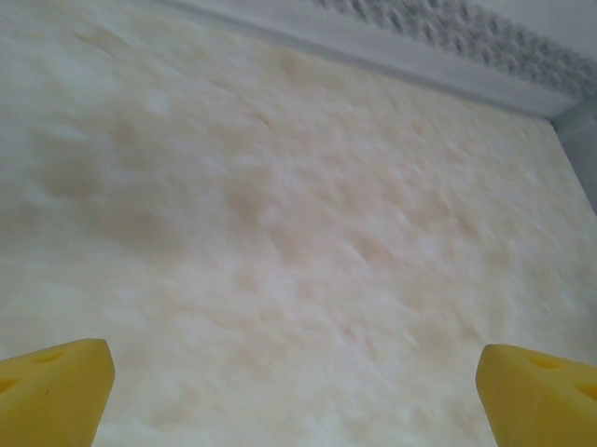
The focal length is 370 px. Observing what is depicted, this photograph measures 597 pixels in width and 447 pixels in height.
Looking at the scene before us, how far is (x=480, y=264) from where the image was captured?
0.427m

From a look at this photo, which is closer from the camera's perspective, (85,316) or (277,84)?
(85,316)

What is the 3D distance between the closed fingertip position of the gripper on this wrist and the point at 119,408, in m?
0.187

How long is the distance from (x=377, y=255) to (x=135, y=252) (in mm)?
221

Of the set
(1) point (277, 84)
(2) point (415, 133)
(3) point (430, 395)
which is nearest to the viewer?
(3) point (430, 395)

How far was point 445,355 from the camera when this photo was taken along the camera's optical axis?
35.2cm

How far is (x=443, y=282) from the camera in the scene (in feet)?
1.278

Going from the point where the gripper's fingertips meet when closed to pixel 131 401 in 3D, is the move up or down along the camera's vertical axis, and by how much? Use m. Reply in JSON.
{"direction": "down", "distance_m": 0.076}

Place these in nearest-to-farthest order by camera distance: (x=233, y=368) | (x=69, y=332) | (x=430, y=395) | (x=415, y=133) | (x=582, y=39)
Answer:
(x=69, y=332)
(x=233, y=368)
(x=430, y=395)
(x=415, y=133)
(x=582, y=39)

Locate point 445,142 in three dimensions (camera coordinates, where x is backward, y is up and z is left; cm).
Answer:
(-49.7, 11.5, -20.8)

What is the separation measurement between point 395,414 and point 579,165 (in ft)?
2.192

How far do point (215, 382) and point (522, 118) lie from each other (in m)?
0.662

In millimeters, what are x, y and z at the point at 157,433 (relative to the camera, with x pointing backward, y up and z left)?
(-228, -130, 85)

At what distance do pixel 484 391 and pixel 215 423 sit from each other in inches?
8.02

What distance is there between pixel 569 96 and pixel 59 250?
32.83 inches

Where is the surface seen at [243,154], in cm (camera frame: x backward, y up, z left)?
(-34.3, 6.8, 4.5)

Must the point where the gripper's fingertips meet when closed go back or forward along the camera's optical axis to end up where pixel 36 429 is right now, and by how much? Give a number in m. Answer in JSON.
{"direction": "back", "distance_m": 0.025}

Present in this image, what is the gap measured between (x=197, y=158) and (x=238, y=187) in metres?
0.043

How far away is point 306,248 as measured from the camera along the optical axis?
1.086 ft

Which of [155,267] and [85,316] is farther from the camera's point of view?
[155,267]

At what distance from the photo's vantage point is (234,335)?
0.895 ft

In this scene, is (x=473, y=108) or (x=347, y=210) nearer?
(x=347, y=210)

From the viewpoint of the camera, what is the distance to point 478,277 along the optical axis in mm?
417

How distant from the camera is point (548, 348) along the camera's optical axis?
42.1cm

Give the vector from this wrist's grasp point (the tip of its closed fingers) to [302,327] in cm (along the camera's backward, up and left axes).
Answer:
(-20.6, -4.8, -0.8)

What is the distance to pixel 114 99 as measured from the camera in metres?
0.307

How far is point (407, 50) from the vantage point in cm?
51.3
